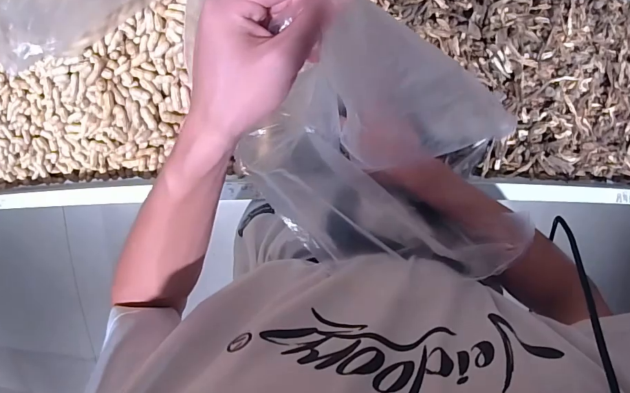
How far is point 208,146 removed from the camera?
0.827 ft

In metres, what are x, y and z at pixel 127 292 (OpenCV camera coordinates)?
(-0.170, 0.082, 0.345)

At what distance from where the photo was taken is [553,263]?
41.0 centimetres

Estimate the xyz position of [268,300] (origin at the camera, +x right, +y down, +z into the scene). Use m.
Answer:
(-0.037, 0.079, 0.316)

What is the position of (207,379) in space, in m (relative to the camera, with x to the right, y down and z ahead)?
(-0.067, 0.111, 0.236)

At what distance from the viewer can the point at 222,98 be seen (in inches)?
9.05

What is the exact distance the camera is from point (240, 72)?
22.0 cm

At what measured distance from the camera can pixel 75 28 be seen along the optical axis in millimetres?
485

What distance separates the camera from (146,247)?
1.054 ft

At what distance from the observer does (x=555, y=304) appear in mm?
392

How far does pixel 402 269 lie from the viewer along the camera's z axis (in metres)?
0.357

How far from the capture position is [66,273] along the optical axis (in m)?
1.709
